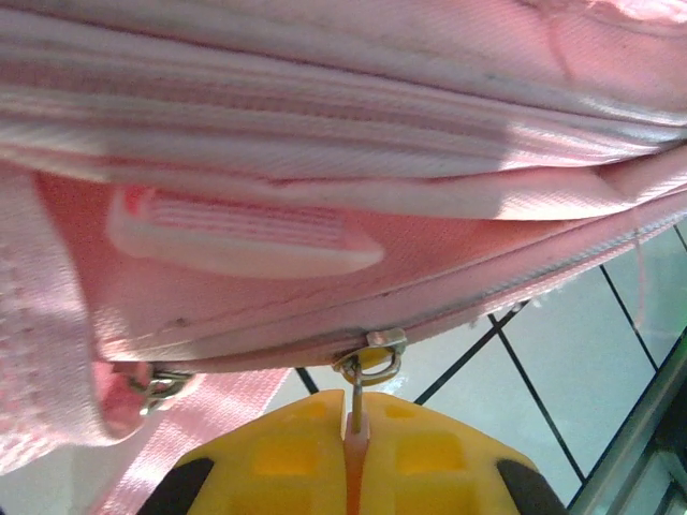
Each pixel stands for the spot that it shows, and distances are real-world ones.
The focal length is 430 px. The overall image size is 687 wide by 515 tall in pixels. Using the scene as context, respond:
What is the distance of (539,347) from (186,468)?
0.215 m

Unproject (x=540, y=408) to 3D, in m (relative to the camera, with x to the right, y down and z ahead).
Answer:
(0.106, 0.079, 0.224)

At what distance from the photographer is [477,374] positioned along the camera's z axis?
209 mm

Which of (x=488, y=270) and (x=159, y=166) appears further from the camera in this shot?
(x=488, y=270)

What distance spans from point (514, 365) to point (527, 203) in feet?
0.564

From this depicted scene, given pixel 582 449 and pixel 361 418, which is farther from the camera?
pixel 582 449

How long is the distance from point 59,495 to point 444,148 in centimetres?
15.1

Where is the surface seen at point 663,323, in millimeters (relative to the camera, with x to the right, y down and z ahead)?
(220, 43, 287)

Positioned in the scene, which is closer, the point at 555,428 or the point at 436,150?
the point at 436,150

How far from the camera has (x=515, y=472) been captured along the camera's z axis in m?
0.061

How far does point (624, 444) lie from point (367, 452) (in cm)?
25.3

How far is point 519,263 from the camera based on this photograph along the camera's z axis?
77 mm

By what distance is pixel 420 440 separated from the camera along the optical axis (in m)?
0.071

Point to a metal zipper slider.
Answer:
(378, 352)

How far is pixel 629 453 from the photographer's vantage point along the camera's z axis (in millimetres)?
246

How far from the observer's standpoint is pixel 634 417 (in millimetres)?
255

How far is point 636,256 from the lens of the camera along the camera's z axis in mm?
286

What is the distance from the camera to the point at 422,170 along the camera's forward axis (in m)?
0.066
